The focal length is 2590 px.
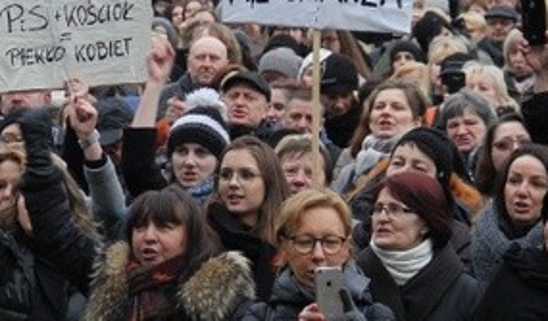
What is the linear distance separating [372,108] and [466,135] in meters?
0.48

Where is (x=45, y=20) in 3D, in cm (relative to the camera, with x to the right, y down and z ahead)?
(-84, -51, 948)

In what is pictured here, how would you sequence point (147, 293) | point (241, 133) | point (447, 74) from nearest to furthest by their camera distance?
point (147, 293) → point (241, 133) → point (447, 74)

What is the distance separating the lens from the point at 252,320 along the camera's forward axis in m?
7.32

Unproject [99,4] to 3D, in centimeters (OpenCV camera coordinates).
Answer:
(-64, -57, 946)

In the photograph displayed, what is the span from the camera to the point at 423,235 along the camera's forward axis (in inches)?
313

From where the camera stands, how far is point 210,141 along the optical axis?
9.45m

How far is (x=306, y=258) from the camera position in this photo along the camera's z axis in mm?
7244

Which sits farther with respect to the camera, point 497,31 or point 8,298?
point 497,31

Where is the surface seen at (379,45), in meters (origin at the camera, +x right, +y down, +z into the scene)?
(0.76, -0.82, 18.60)

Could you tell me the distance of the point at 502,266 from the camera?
7618mm

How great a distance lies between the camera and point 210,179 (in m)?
9.39

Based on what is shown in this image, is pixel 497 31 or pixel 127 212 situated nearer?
pixel 127 212

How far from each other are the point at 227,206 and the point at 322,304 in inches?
62.6

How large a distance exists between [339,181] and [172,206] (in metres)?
2.63

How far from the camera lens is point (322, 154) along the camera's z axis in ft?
31.4

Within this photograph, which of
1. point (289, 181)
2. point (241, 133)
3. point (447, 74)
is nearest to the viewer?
point (289, 181)

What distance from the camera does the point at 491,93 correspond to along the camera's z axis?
1170 centimetres

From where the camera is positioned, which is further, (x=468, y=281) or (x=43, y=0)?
(x=43, y=0)

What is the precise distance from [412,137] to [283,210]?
1640mm

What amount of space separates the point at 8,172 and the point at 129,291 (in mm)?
1209

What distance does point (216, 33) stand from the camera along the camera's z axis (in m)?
14.0

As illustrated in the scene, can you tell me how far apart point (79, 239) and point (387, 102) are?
257 centimetres
